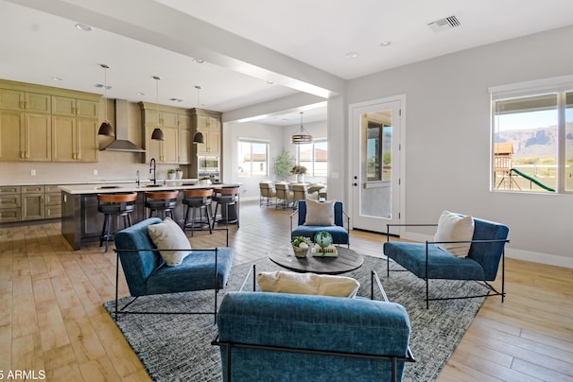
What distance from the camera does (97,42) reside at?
165 inches

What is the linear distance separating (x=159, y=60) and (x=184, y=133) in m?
4.03

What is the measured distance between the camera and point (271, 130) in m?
11.9

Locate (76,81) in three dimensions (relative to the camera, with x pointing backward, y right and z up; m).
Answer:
(-6.12, -4.44, 2.30)

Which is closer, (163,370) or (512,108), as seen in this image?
(163,370)

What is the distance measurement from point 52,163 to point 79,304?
582cm

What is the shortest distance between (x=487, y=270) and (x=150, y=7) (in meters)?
4.23

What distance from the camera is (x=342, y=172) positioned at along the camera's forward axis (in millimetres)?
5950

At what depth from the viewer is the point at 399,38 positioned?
4122 mm

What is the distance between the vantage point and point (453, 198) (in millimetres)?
4703

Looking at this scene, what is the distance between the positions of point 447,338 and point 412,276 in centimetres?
125

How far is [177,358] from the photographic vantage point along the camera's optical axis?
190 cm

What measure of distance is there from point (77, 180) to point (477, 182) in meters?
8.48

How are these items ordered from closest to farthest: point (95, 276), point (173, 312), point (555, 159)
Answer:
1. point (173, 312)
2. point (95, 276)
3. point (555, 159)

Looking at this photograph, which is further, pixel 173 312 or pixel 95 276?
pixel 95 276

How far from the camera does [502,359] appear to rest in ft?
6.44

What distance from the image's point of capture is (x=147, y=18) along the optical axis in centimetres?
306

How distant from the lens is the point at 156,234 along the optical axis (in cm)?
247

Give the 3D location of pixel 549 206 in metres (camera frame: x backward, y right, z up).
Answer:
(-3.92, 3.42, -0.20)

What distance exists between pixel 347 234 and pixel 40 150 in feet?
22.9

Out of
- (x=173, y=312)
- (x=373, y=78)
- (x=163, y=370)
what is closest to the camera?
(x=163, y=370)

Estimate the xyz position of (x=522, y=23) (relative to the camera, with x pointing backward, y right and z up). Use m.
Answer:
(-3.70, 2.90, 2.07)

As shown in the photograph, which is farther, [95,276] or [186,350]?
[95,276]
